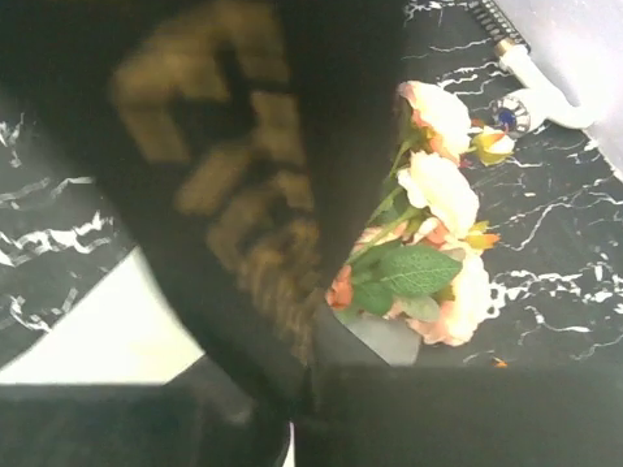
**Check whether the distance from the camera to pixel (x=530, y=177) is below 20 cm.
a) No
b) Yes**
a) No

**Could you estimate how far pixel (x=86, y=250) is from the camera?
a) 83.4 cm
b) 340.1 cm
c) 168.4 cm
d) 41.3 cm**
d) 41.3 cm

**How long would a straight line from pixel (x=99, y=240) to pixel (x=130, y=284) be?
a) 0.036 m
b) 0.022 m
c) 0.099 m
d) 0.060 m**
c) 0.099 m

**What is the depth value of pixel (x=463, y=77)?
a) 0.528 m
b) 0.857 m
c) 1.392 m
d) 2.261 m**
a) 0.528 m

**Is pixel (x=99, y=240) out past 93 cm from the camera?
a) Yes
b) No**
b) No

